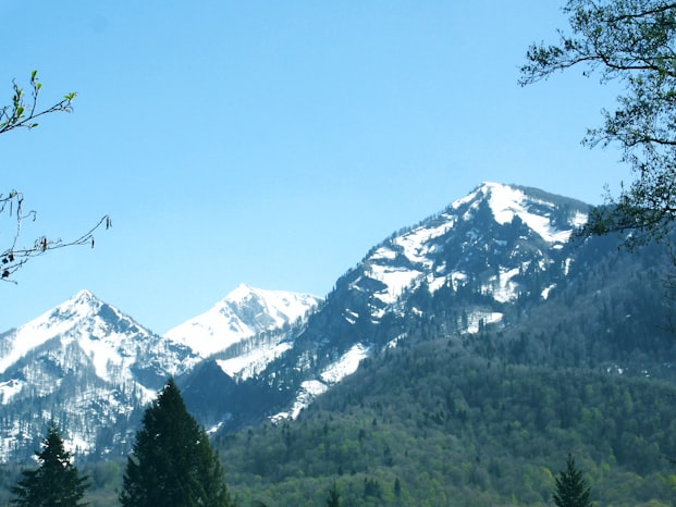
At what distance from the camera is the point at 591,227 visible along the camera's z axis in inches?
337

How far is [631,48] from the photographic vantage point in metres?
8.53

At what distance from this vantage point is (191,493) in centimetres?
2608

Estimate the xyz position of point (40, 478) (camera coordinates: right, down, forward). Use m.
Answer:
(-9.49, 7.18, 26.46)

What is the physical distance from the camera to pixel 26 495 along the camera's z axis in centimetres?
2675

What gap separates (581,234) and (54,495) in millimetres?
22547

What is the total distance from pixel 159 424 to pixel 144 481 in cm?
185

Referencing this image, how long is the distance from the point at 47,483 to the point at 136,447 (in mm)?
3072

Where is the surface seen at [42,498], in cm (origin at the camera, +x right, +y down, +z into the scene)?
(-943, 785, 2646)

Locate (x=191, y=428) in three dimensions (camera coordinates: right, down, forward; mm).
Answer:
(-4791, 5689, 27360)

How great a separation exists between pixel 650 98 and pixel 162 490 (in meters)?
21.8

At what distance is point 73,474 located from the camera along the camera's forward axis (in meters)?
27.3

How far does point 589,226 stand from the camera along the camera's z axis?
865cm

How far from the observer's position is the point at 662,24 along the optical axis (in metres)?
8.43

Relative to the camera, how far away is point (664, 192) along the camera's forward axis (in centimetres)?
833

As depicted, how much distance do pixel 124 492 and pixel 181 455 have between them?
353 cm

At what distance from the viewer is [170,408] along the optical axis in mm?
26856
